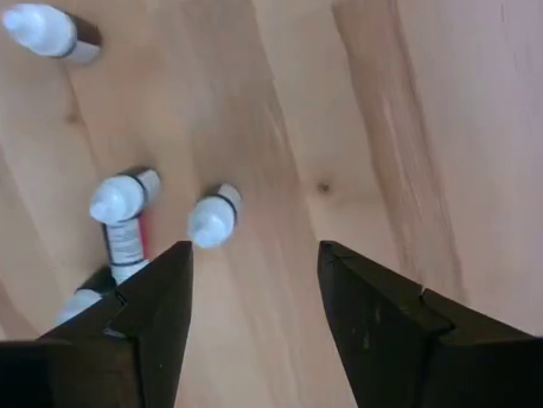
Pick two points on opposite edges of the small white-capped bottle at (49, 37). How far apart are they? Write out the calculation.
Physical span ≈ 1.7 cm
Edges: (42, 55), (60, 11)
Span in pixels = sqrt((60 - 42)^2 + (55 - 11)^2) = 48 px
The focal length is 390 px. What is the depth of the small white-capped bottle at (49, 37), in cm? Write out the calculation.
Distance = focal length * physical span / span in pixels = 390 * 1.7 / 48 = 13.8 cm
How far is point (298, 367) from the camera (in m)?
0.196
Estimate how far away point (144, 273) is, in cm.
8.3
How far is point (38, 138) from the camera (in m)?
0.184
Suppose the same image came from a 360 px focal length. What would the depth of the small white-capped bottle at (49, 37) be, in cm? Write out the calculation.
Distance = focal length * physical span / span in pixels = 360 * 1.7 / 48 = 12.8 cm
